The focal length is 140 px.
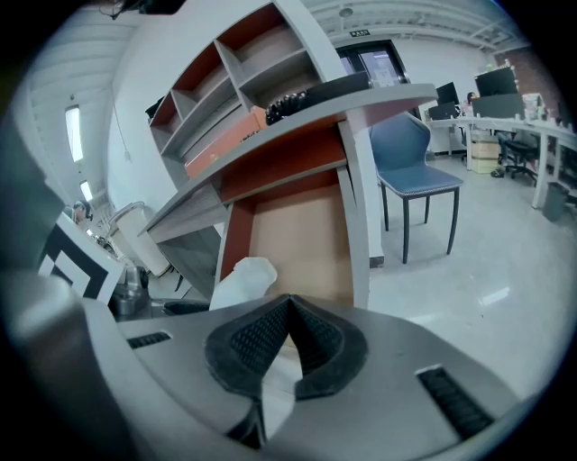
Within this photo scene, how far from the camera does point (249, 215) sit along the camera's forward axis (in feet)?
0.838

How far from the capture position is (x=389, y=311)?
480 mm

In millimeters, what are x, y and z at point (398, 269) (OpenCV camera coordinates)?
(609, 248, 612)

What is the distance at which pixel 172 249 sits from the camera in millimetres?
591

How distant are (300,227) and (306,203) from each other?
0.042 m

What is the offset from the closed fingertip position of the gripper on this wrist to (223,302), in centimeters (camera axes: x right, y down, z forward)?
(-5.9, 2.4, 0.8)

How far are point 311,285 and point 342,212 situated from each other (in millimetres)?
111

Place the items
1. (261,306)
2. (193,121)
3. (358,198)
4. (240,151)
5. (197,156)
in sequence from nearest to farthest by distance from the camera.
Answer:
(261,306) → (240,151) → (358,198) → (197,156) → (193,121)

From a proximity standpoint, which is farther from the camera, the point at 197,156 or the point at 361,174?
the point at 361,174

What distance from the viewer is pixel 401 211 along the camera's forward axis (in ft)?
3.133

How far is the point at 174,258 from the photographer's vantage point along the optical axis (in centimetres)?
59.4

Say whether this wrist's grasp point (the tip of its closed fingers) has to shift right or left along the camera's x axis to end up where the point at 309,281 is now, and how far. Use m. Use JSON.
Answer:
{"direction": "right", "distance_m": 0.034}

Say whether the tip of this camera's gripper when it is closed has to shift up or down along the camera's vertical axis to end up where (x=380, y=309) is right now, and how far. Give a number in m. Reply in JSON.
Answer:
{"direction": "down", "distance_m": 0.344}

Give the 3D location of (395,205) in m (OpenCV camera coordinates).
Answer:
(0.960, -0.179, 1.038)

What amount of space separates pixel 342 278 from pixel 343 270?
1.0cm

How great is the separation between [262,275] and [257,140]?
0.450 ft

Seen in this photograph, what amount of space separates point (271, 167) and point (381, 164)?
2.997ft

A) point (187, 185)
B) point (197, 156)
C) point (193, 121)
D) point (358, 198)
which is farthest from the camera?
point (193, 121)

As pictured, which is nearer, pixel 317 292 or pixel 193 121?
pixel 317 292

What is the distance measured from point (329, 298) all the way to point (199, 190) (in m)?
0.277

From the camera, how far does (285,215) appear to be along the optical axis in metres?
0.233

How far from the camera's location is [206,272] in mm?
744

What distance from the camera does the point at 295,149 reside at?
0.513ft

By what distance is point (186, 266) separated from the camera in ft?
2.123

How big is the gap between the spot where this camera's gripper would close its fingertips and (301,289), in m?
0.082

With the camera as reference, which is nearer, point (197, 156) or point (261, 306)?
point (261, 306)

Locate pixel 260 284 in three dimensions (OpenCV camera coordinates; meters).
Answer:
(-0.033, 0.065, 0.139)
